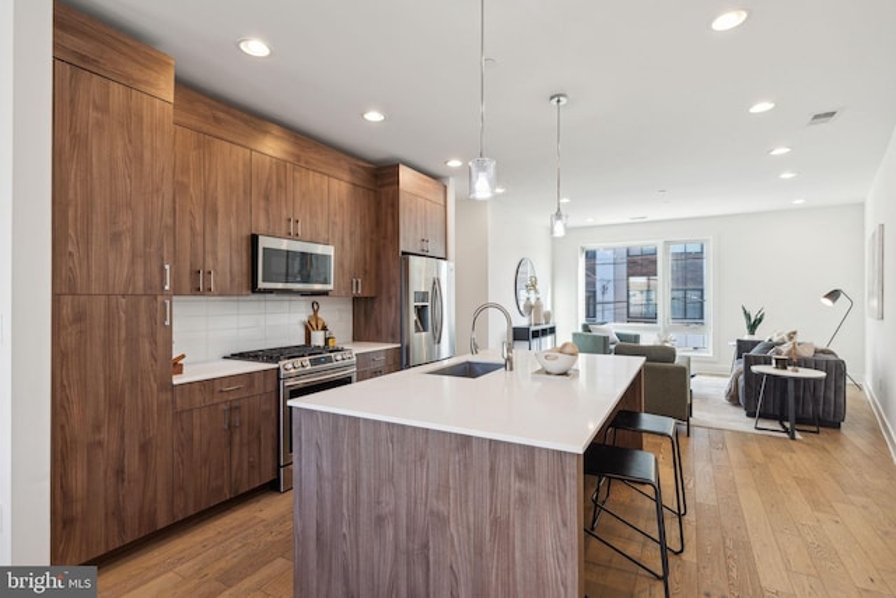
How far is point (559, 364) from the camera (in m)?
2.467
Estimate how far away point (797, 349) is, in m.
4.504
